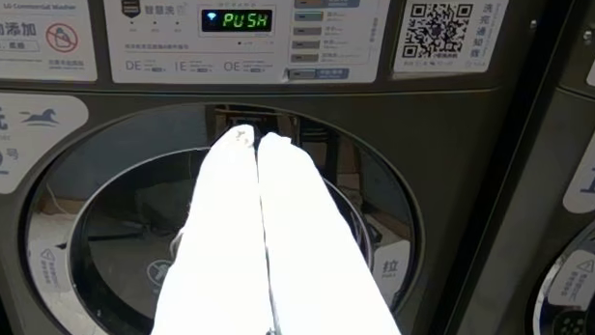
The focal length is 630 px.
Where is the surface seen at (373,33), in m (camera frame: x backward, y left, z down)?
(-0.668, -0.073, -0.135)

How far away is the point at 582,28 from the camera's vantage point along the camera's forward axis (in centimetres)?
70.5

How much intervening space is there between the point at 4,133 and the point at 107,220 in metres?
0.180

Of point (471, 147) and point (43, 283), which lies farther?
point (43, 283)

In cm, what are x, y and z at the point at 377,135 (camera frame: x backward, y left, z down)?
(-75.7, -8.8, -3.6)

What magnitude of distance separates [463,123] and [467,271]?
0.961 feet

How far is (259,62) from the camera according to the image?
0.671m

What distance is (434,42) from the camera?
0.689m

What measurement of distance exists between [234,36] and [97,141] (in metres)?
0.210

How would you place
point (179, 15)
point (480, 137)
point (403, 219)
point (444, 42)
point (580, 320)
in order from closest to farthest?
point (179, 15)
point (444, 42)
point (480, 137)
point (403, 219)
point (580, 320)

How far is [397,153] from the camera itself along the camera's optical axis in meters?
0.777

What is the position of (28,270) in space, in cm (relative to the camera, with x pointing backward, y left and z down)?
(-85.4, 37.9, 14.5)

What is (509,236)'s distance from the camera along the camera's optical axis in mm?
882

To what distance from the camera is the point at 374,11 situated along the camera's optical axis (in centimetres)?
65.4

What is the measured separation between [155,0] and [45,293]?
489 millimetres

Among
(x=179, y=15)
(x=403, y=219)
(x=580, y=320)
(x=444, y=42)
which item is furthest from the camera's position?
(x=580, y=320)

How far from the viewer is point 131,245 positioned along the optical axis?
84.8cm

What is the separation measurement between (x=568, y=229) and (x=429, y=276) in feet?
0.622

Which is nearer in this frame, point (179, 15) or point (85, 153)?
point (179, 15)

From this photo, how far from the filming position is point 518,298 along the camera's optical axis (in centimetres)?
93.8

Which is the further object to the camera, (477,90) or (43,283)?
(43,283)

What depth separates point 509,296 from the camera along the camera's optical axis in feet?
3.082

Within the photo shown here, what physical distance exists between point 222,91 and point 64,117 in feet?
0.595
